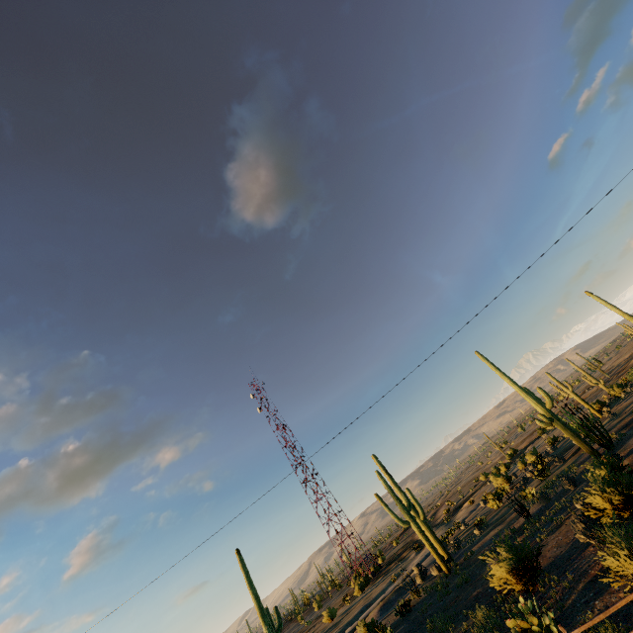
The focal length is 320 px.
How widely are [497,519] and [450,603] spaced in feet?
44.5

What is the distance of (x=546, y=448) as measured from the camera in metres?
52.7

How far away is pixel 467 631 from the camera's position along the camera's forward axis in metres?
13.4

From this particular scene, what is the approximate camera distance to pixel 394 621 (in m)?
22.3

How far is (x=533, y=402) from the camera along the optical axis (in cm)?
2417

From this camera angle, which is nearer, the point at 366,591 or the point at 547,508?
the point at 547,508

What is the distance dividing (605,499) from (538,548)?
3336 millimetres

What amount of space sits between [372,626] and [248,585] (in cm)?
871

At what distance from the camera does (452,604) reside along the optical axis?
1758 cm

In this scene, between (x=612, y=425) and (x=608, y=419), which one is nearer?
(x=612, y=425)

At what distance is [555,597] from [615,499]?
175 inches

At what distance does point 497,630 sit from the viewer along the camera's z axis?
38.2 ft

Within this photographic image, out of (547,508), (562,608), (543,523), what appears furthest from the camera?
(547,508)

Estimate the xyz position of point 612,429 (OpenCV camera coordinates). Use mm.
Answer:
(25665, 9812, 27422)

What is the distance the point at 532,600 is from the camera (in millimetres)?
11891

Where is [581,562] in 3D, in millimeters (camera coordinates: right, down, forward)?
(9875, 9173, 11812)

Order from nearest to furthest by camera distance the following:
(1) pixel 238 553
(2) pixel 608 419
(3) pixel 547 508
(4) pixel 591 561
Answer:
1. (4) pixel 591 561
2. (3) pixel 547 508
3. (1) pixel 238 553
4. (2) pixel 608 419

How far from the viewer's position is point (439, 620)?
1577 cm

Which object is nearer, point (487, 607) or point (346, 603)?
point (487, 607)

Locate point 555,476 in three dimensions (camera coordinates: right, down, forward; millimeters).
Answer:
(19256, 12877, 25516)

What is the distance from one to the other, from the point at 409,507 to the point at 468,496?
6478cm

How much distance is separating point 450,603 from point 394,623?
664 centimetres

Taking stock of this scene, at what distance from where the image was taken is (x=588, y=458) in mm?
24625
